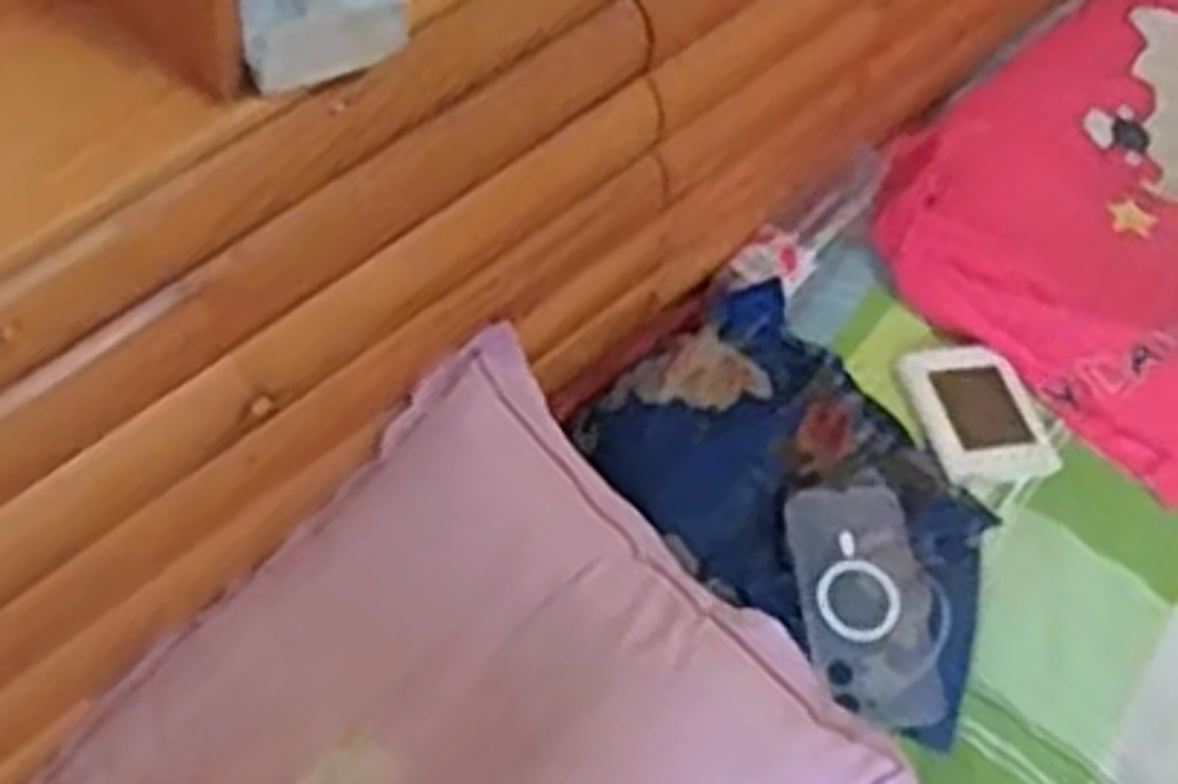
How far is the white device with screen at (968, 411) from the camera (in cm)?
128.9
